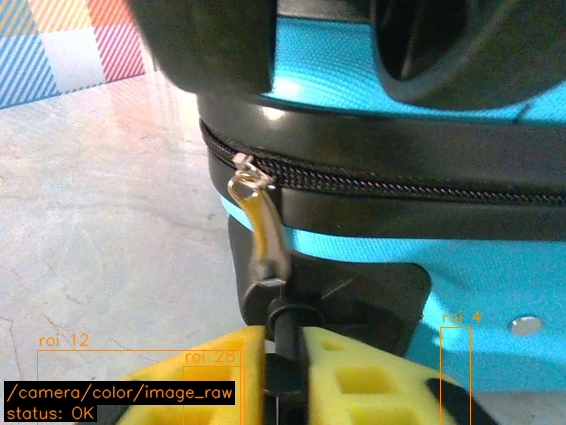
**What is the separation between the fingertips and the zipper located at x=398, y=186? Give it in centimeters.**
5.1 cm

